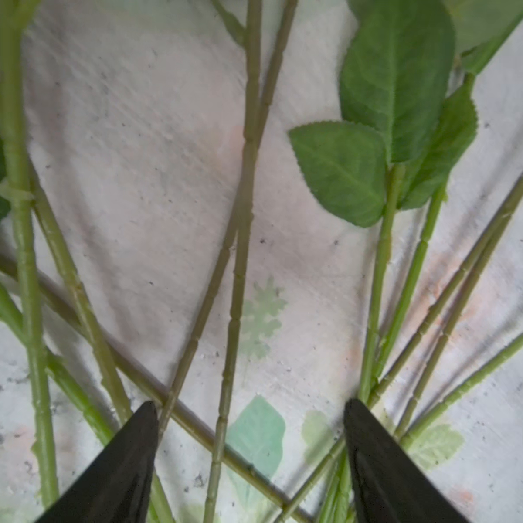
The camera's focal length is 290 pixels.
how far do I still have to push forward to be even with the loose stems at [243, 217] approx. 5.0 cm
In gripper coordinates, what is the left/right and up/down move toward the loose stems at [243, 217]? left by 0.5 cm; up by 4.7 cm
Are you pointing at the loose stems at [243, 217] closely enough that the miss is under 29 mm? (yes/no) no
